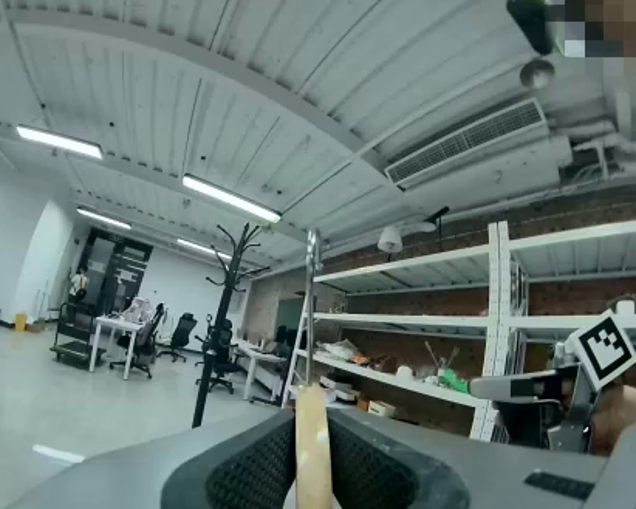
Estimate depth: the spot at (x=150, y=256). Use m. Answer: 5.317 m
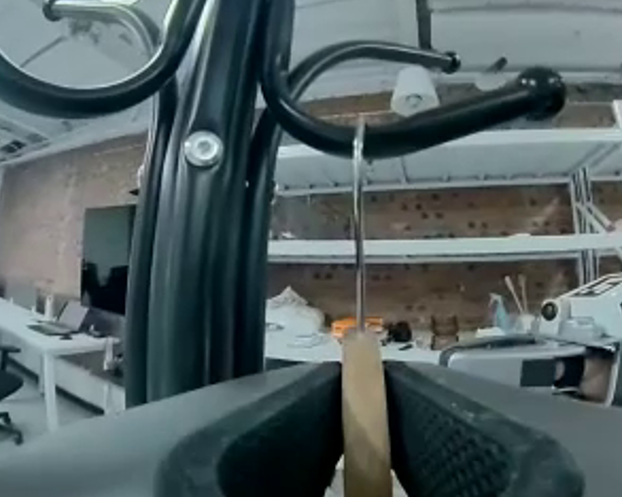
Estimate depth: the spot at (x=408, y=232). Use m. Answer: 1.797 m
